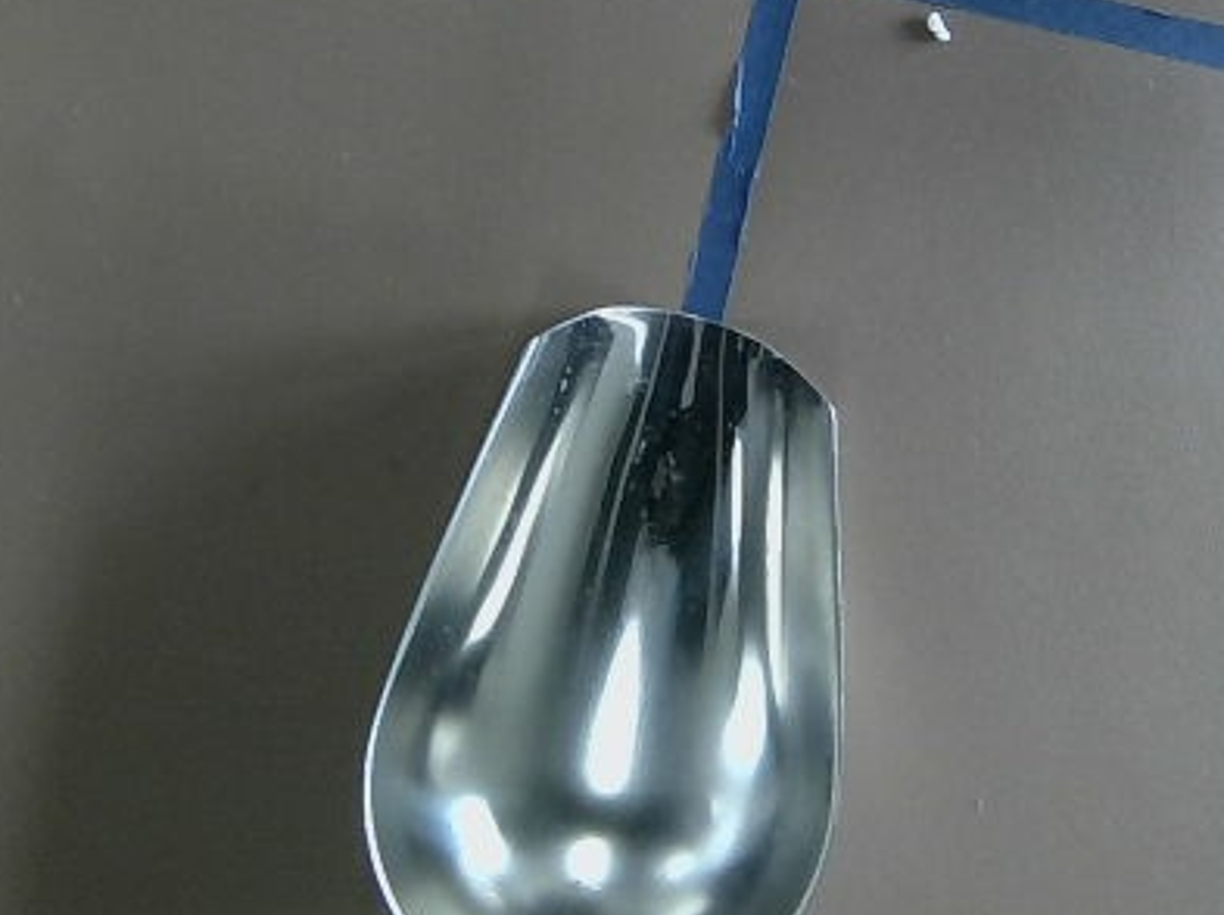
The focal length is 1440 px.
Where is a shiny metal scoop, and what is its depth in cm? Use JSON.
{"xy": [605, 726], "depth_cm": 31.5}
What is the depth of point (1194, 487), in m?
0.341
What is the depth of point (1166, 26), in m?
0.342
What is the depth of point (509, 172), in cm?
33.9
